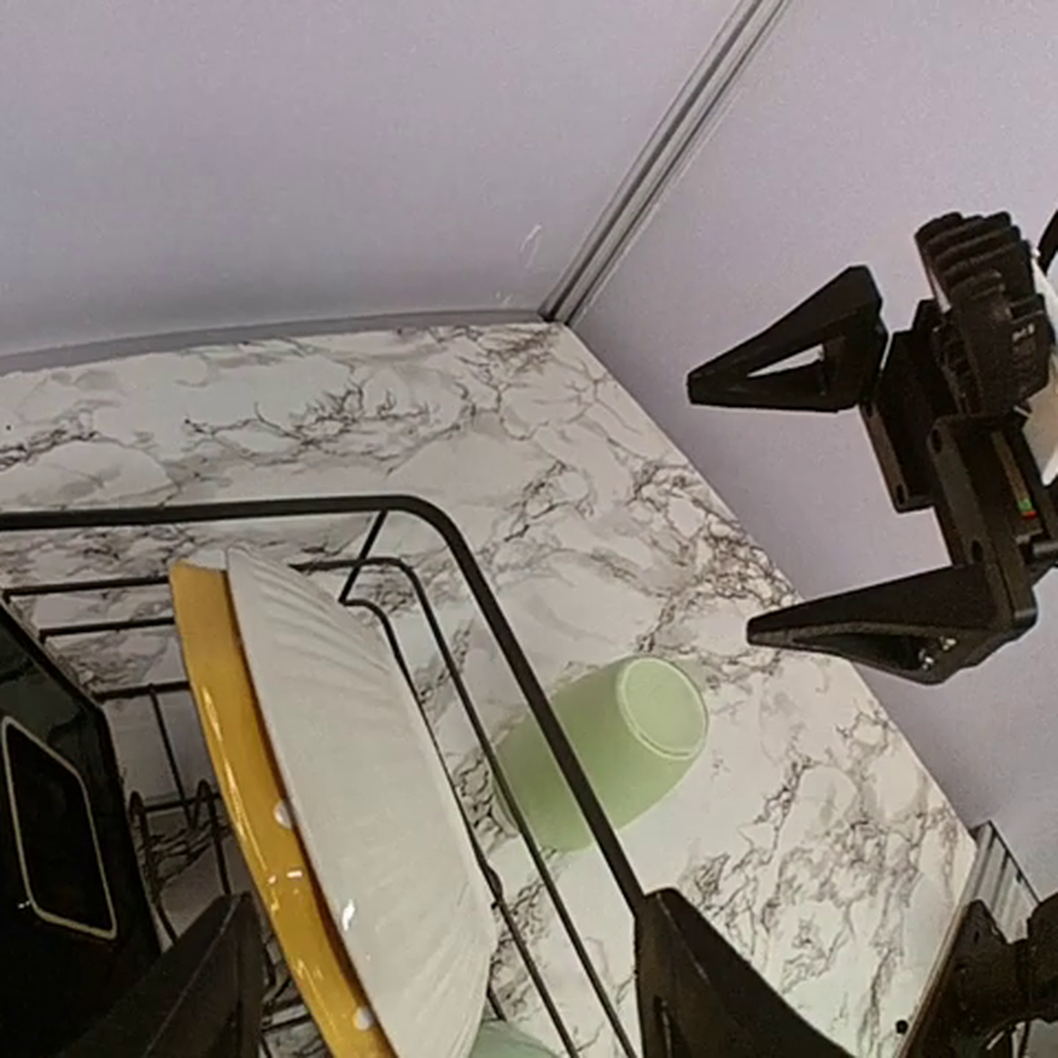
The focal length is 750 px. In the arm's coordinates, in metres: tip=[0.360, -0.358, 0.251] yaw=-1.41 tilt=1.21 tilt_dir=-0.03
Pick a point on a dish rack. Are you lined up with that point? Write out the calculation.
Dish rack: pixel (199, 821)
Spot straight below the gripper: (304, 995)
Offset right in the image ≈ -0.012 m
Offset up in the image ≈ 0.098 m
Image right, in the arm's axes = (cos(yaw), sin(yaw)) = (cos(-1.41), sin(-1.41)) = (0.160, -0.987)
Image up, in the arm's axes = (-sin(yaw), cos(yaw)) = (0.987, 0.160)
Move = offset right * image right + offset up * image up = -0.012 * (0.160, -0.987) + 0.098 * (0.987, 0.160) = (0.095, 0.028) m
New position = tip + move = (0.360, -0.358) + (0.095, 0.028) = (0.455, -0.330) m
Length of the move = sqrt(0.095^2 + 0.028^2) = 0.099 m
Lined up (within 0.02 m)? 0.099 >= 0.02, so no
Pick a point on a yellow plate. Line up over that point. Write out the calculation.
Yellow plate: pixel (230, 710)
Spot straight below the gripper: (304, 995)
Offset right in the image ≈ -0.027 m
Offset up in the image ≈ 0.059 m
Image right, in the arm's axes = (cos(yaw), sin(yaw)) = (cos(-1.41), sin(-1.41)) = (0.160, -0.987)
Image up, in the arm's axes = (-sin(yaw), cos(yaw)) = (0.987, 0.160)
Move = offset right * image right + offset up * image up = -0.027 * (0.160, -0.987) + 0.059 * (0.987, 0.160) = (0.054, 0.036) m
New position = tip + move = (0.360, -0.358) + (0.054, 0.036) = (0.414, -0.322) m
Length of the move = sqrt(0.054^2 + 0.036^2) = 0.065 m
Lined up before moving (within 0.02 m)? 0.065 >= 0.02, so no
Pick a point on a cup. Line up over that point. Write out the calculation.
Cup: pixel (631, 715)
Spot straight below the gripper: (304, 995)
Offset right in the image ≈ 0.158 m
Offset up in the image ≈ 0.142 m
Image right, in the arm's axes = (cos(yaw), sin(yaw)) = (cos(-1.41), sin(-1.41)) = (0.160, -0.987)
Image up, in the arm's axes = (-sin(yaw), cos(yaw)) = (0.987, 0.160)
Move = offset right * image right + offset up * image up = 0.158 * (0.160, -0.987) + 0.142 * (0.987, 0.160) = (0.165, -0.133) m
New position = tip + move = (0.360, -0.358) + (0.165, -0.133) = (0.525, -0.491) m
Length of the move = sqrt(0.165^2 + (-0.133)^2) = 0.212 m
Lined up before moving (within 0.02 m)? 0.212 >= 0.02, so no
